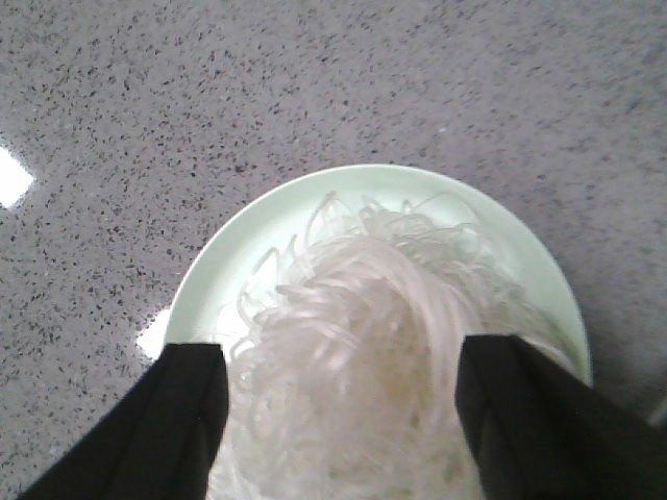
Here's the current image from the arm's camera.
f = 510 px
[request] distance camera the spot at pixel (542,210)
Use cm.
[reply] Approximately 24.4 cm.
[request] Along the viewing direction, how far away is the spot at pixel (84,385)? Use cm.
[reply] Somewhere near 24.7 cm.
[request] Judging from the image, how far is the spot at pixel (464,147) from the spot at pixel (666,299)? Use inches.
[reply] ~4.4 in
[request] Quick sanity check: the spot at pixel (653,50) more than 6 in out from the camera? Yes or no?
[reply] yes
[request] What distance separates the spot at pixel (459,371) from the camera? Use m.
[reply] Depth: 0.104 m.
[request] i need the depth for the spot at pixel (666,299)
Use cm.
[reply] I'd estimate 22.8 cm.
